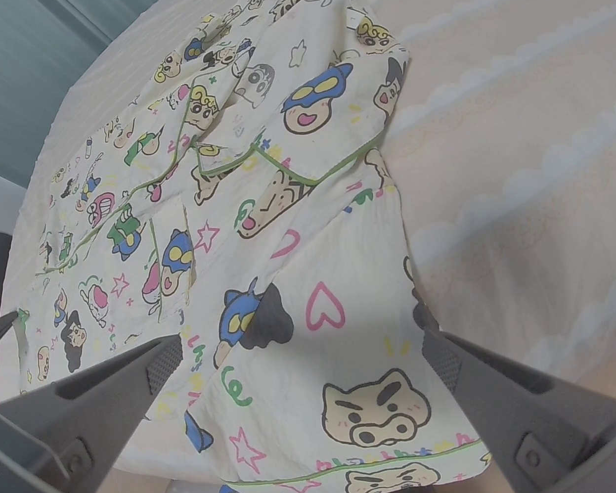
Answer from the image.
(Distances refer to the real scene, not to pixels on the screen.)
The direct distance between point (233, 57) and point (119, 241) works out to 0.214m.
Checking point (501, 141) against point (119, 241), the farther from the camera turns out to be point (119, 241).
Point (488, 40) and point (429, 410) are 0.244m apart.
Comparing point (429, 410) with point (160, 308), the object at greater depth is point (160, 308).
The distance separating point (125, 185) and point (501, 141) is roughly 0.335m.
